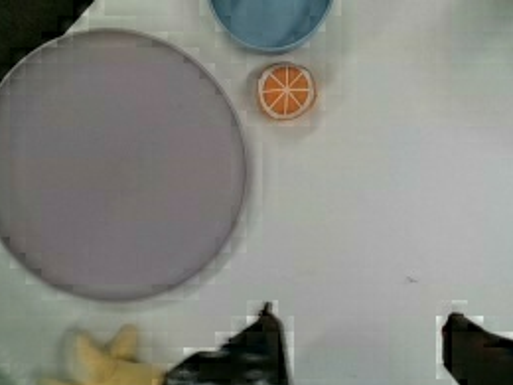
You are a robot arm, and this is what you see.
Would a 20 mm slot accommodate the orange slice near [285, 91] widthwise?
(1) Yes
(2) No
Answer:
(2)
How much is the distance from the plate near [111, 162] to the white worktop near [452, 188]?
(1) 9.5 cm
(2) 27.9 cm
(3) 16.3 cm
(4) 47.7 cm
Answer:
(2)
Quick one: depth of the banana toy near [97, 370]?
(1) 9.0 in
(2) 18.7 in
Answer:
(2)
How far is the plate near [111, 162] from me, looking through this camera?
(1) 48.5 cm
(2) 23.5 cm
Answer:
(1)
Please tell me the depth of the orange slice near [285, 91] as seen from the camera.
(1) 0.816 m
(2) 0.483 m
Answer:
(2)
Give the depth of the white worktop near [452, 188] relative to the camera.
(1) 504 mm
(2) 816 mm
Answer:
(1)
